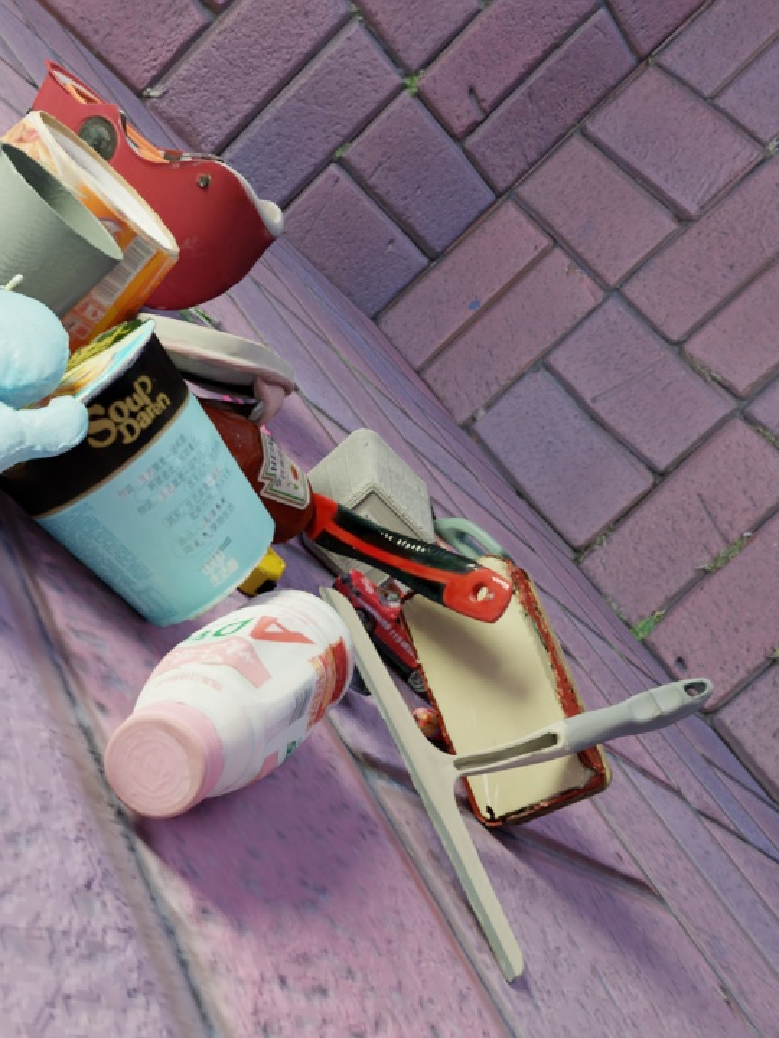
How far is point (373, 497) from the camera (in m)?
1.029
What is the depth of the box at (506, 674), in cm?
88.3
